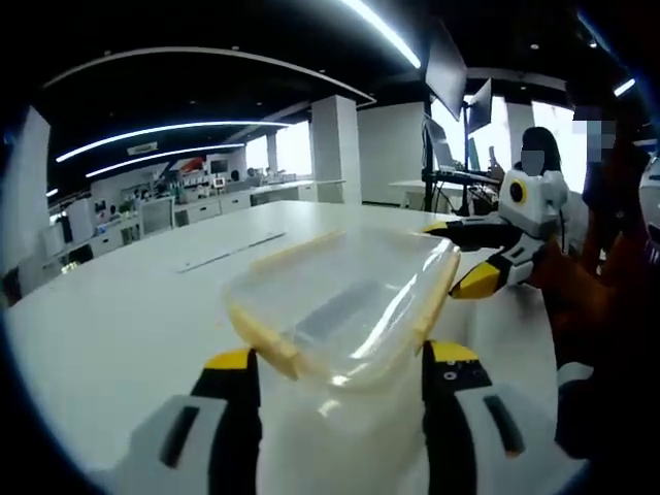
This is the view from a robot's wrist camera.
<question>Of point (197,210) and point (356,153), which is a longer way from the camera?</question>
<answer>That would be point (356,153).</answer>
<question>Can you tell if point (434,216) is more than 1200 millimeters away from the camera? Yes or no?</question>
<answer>no</answer>
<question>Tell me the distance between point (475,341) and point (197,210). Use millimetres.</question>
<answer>It comes to 2528 millimeters.</answer>
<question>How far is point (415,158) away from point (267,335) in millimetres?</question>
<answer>About 5286 millimeters, straight-line.</answer>
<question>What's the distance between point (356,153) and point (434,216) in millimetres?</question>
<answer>Just about 4387 millimeters.</answer>
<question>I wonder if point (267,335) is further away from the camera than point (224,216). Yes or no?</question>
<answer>no</answer>
